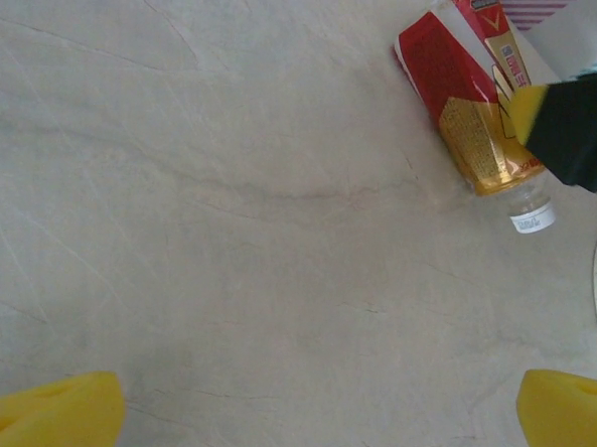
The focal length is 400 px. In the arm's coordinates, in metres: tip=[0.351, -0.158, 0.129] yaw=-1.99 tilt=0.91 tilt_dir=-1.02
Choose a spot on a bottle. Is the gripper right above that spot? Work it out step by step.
Bottle: at (463, 112)
Where the gripper would land: (178, 371)
Offset right in the image: about 0.171 m
Offset up in the image: about 0.170 m
Image right, in the arm's axes = (cos(yaw), sin(yaw)) = (cos(-1.99), sin(-1.99)) = (-0.407, -0.913)
Image up, in the arm's axes = (-sin(yaw), cos(yaw)) = (0.913, -0.407)
Move = offset right * image right + offset up * image up = 0.171 * (-0.407, -0.913) + 0.170 * (0.913, -0.407) = (0.086, -0.225) m
Goal = tip + move = (0.351, -0.158) + (0.086, -0.225) = (0.437, -0.383) m
Distance to move = sqrt(0.086^2 + (-0.225)^2) = 0.241 m
Lined up (within 0.02 m)? 0.241 >= 0.02, so no
